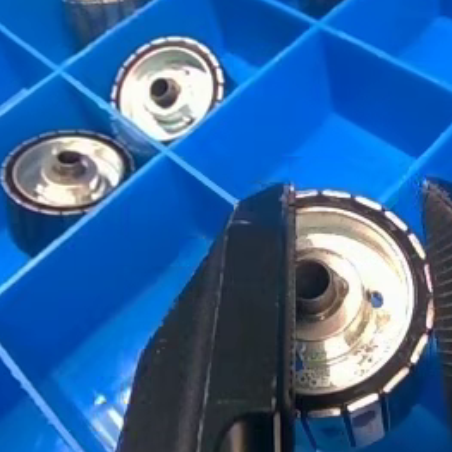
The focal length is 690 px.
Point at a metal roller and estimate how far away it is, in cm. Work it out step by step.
Pixel: (363, 275)
Edge pixels: (363, 198), (363, 444)
Size in the image = 444 - 198 = 246 px
True size: about 3.5 cm
Depth = focal length * true size / size in the image = 690 * 3.5 / 246 = 9.8 cm
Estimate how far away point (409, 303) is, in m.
0.097
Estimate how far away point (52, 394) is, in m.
0.159
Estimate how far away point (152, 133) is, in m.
0.189
